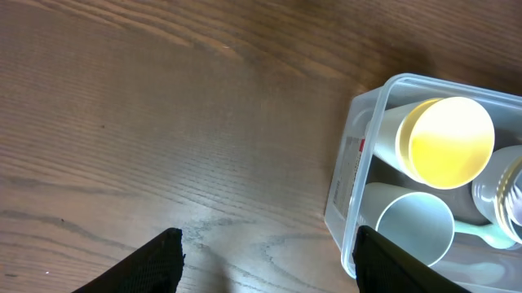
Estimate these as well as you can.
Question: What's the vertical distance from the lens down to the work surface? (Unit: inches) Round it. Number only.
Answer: 12

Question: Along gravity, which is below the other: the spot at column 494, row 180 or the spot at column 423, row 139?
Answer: spot at column 494, row 180

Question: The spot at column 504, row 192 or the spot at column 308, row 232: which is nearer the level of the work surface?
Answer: spot at column 308, row 232

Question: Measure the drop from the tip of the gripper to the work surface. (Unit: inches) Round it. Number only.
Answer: 9

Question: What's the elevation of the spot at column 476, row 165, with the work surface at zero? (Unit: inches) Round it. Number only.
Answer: 4

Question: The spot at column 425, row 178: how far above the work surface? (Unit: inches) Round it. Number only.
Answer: 4

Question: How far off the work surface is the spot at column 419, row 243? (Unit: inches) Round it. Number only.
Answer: 3

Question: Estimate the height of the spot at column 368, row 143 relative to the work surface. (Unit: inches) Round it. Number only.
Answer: 4

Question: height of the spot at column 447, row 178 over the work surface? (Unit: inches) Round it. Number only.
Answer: 4

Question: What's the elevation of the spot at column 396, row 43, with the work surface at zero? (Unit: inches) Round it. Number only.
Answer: 0

